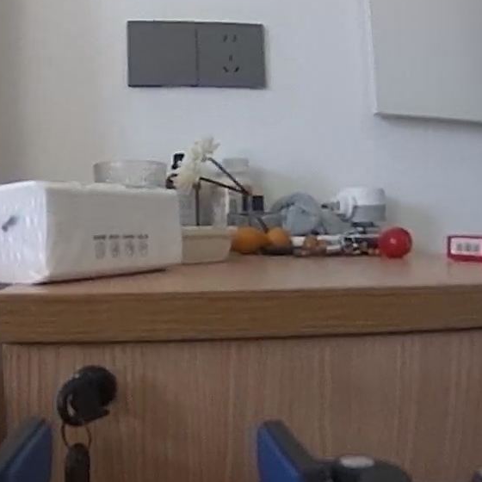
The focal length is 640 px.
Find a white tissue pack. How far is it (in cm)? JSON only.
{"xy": [69, 230], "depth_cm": 36.2}
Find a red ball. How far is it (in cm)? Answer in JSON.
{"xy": [398, 243], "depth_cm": 56.0}
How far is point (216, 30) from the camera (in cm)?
75.3
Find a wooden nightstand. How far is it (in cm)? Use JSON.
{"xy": [314, 299], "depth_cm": 32.2}
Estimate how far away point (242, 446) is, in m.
0.337
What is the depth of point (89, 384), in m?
0.311
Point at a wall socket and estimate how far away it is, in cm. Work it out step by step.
Location: (195, 53)
Edge pixels: (126, 54), (265, 55)
Apparent span = sqrt((265 - 126)**2 + (55 - 54)**2) = 139 px
Actual span ~ 17.4 cm
Depth = focal length * actual span / apparent span = 640 * 17.4 / 139 = 80.1 cm
